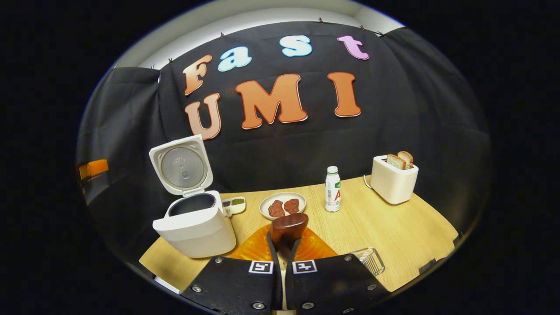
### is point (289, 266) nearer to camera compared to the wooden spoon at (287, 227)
yes

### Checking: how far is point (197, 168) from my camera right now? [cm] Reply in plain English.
About 48.5 centimeters from the camera.

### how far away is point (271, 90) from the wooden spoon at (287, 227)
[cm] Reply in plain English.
They're about 79.0 centimeters apart.

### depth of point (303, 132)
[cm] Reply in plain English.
76.6 centimeters or so.

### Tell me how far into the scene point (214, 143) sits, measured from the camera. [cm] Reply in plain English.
Point (214, 143) sits about 83.0 centimeters away.

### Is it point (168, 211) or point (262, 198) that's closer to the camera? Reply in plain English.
Going with point (168, 211).

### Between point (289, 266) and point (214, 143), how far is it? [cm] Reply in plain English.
I'd say 90.2 centimeters.

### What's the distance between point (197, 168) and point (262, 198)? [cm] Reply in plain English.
It comes to 38.6 centimeters.

